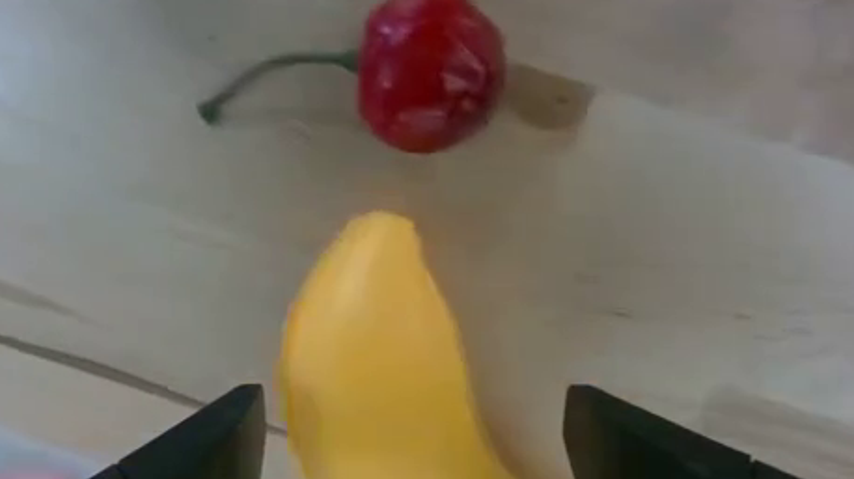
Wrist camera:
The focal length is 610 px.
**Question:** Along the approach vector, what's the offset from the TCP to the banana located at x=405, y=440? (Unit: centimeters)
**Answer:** 0.8

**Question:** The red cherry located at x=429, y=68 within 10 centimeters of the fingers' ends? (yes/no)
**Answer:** Yes.

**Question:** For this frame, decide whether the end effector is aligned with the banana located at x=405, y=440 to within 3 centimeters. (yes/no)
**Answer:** Yes.

